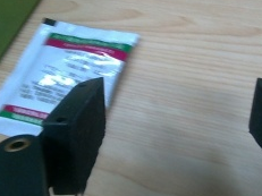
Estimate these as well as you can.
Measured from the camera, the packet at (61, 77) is 14.8 centimeters away.
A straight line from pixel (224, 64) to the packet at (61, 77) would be 9.8 centimeters long.
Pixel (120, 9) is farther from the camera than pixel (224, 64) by 3.5 centimeters.
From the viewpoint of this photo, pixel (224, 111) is 13.2 centimeters away.
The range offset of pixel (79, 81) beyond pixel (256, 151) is 2.7 centimeters.
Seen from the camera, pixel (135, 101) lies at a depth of 14.2 centimeters.
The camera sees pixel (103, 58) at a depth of 15.2 centimeters.
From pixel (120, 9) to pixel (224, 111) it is 10.6 centimeters.
